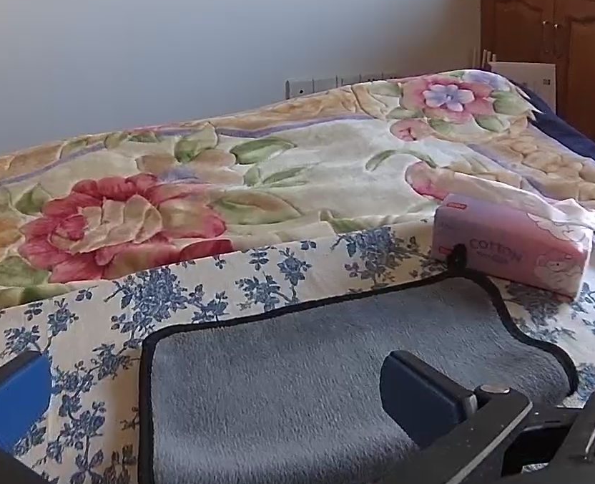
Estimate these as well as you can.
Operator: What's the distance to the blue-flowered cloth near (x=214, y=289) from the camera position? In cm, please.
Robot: approx. 49.9 centimeters
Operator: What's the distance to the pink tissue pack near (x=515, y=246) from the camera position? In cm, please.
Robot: approx. 46.4 centimeters
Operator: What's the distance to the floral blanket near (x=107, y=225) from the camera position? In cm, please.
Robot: approx. 65.3 centimeters
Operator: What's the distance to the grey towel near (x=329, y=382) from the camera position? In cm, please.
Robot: approx. 37.6 centimeters
